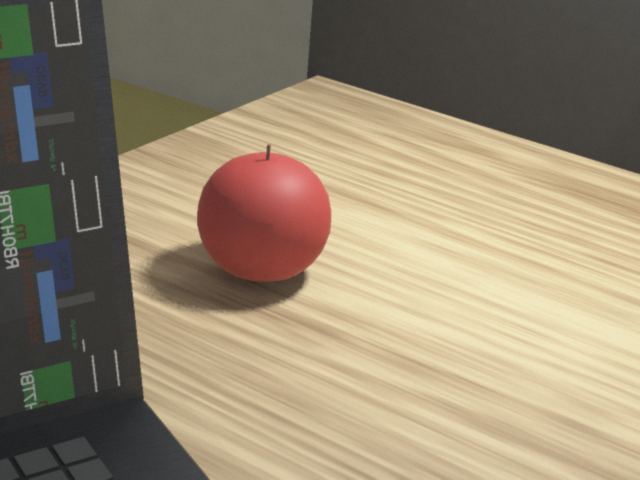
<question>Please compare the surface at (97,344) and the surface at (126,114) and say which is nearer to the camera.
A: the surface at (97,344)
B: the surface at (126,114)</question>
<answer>A</answer>
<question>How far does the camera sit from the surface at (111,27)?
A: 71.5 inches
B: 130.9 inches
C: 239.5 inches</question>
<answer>B</answer>
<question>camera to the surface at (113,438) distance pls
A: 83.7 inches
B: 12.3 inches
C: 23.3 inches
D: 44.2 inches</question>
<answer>C</answer>
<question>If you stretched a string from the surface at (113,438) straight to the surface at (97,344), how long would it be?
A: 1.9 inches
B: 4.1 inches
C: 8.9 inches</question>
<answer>A</answer>
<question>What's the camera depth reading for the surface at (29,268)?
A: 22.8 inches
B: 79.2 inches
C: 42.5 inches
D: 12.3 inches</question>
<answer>A</answer>
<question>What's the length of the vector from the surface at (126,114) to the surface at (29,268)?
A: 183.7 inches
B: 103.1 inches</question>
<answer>B</answer>
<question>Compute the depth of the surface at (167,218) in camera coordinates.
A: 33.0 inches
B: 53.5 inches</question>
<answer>A</answer>
